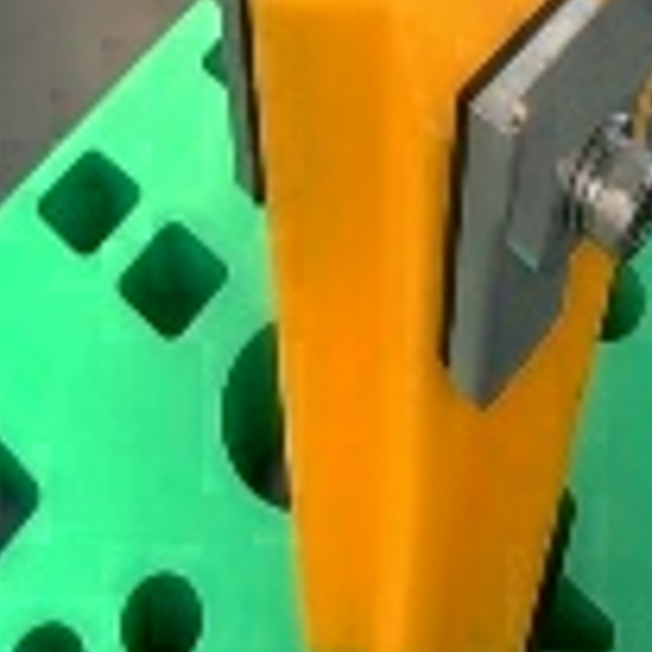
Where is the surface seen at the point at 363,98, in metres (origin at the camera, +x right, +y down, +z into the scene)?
(0.005, -0.023, 0.138)

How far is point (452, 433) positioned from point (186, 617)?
0.15 m

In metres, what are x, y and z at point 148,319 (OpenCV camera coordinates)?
(-0.060, -0.001, 0.338)

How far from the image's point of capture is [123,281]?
0.32 meters

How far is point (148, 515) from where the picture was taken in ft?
0.92

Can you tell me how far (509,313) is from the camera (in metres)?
0.13

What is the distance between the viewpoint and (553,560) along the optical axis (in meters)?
0.27

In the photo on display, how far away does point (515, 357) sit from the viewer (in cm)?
14.0

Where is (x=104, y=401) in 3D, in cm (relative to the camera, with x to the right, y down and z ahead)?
(-6.7, 1.8, 29.9)

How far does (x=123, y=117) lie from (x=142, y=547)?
0.13 meters

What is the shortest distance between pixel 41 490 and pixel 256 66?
176 mm

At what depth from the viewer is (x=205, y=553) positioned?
274 millimetres

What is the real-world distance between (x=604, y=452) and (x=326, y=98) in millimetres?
172

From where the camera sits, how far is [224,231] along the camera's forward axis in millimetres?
326

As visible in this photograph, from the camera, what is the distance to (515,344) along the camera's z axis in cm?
13.9

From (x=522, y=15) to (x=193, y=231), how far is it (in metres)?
0.21

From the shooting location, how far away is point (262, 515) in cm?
27.9
